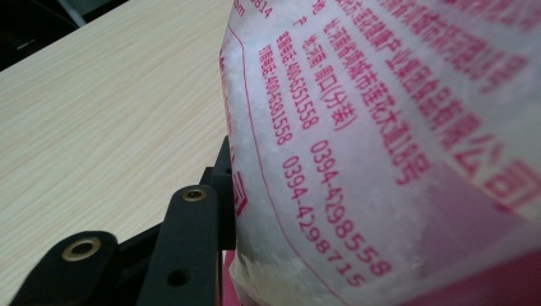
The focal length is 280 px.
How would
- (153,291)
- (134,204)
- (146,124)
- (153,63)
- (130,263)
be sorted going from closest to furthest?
(153,291) < (130,263) < (134,204) < (146,124) < (153,63)

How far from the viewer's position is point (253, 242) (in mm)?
71

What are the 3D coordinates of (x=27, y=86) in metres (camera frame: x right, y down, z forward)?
(-0.275, -0.076, 0.310)

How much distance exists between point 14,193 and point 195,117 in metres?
0.156

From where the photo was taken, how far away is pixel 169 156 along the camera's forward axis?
211 mm

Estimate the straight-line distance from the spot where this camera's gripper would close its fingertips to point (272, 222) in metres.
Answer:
0.050

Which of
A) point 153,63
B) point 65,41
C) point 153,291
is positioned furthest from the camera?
point 65,41

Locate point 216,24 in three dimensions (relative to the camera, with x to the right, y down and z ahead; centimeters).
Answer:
(-6.1, -14.3, 30.8)

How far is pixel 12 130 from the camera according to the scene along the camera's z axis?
26.8 centimetres

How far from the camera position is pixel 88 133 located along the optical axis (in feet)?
0.800

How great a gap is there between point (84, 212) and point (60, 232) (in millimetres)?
19

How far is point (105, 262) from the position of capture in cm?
5.6

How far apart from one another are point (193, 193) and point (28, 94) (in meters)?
0.335

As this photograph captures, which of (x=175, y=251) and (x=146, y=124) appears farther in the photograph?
(x=146, y=124)

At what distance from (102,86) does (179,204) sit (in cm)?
26.9

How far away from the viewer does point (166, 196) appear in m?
0.191

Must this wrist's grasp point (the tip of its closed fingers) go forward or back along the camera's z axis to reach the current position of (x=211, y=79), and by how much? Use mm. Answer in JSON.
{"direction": "forward", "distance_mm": 142}

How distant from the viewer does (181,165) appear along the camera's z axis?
204mm

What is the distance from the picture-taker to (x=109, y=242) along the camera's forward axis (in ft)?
0.199

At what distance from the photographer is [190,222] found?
0.221ft

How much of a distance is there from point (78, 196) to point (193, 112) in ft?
0.350

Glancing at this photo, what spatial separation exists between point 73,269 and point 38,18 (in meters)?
1.863

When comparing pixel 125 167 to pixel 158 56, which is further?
pixel 158 56

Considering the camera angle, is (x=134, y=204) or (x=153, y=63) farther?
(x=153, y=63)

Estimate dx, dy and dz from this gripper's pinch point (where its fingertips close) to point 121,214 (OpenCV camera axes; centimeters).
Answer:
(-11.2, 4.0, 7.8)

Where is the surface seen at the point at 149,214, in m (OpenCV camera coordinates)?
(-0.081, 0.041, 0.185)

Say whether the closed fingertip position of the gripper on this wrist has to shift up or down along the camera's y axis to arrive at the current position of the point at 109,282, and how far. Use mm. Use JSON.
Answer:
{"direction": "down", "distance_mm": 25}
